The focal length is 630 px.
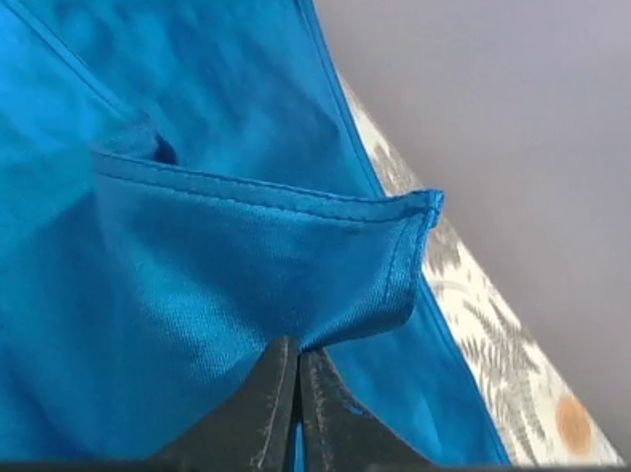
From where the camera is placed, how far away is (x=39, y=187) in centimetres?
23.2

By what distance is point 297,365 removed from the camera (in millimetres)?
123

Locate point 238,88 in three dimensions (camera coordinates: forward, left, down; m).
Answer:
(0.332, 0.040, -0.077)

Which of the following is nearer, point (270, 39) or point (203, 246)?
point (203, 246)

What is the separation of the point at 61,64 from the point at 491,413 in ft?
0.95

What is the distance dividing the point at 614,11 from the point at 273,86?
186 millimetres

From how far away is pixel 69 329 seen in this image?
0.704 feet

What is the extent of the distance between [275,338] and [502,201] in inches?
12.40

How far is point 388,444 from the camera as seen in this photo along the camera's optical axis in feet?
0.28

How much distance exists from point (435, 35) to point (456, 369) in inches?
7.99

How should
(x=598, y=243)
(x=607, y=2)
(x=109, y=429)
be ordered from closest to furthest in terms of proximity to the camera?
(x=109, y=429) < (x=607, y=2) < (x=598, y=243)

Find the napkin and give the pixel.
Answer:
(126, 291)

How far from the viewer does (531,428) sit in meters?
0.38

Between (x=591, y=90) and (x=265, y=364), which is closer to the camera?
(x=265, y=364)

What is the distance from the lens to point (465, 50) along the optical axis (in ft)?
1.28

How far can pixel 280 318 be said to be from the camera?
0.14 metres

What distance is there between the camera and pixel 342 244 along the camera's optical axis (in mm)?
139

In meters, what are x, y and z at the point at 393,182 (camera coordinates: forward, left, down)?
(0.389, -0.048, -0.032)
